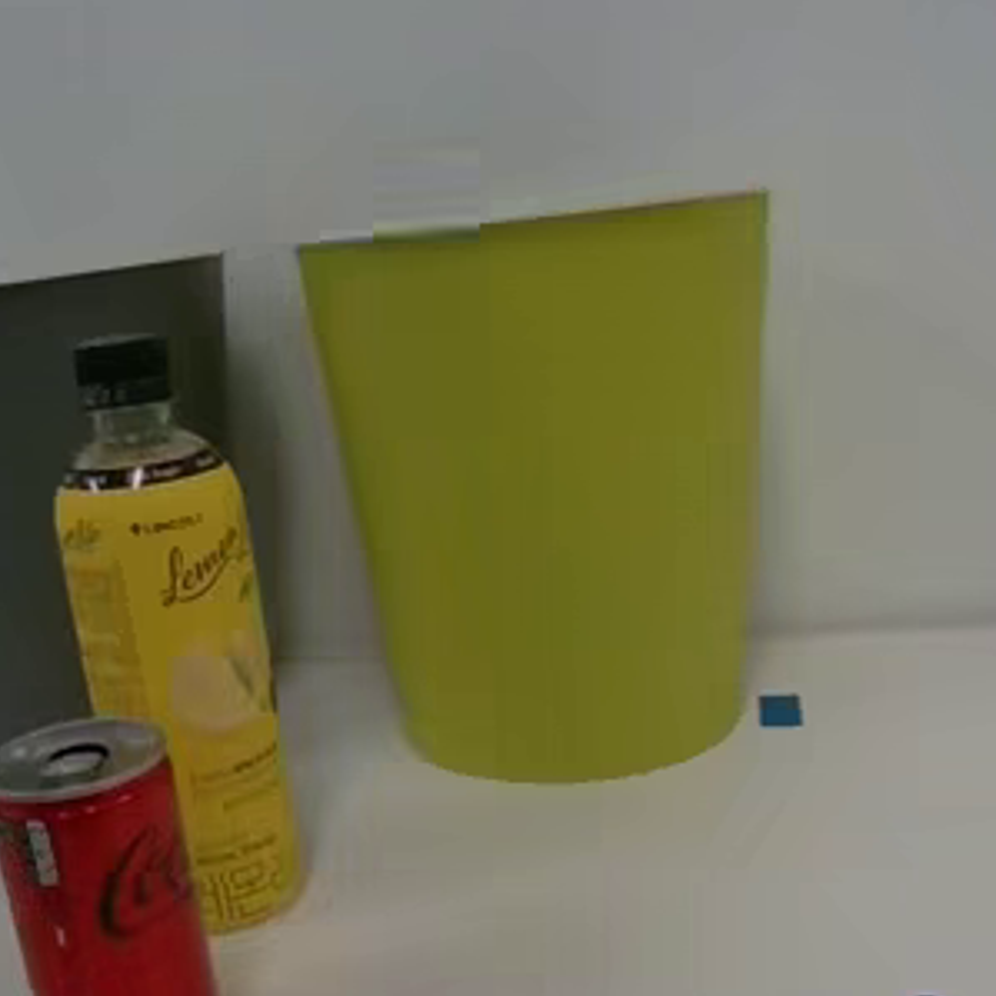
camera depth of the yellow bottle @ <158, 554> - 415 millimetres.
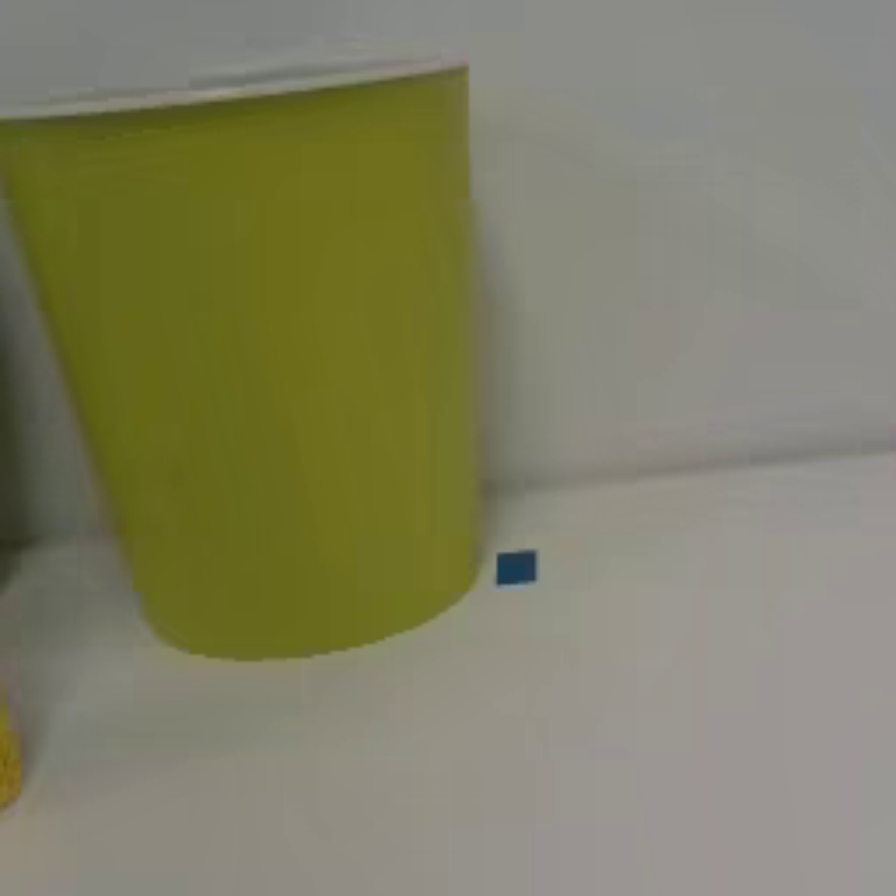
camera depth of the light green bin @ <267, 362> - 525 millimetres.
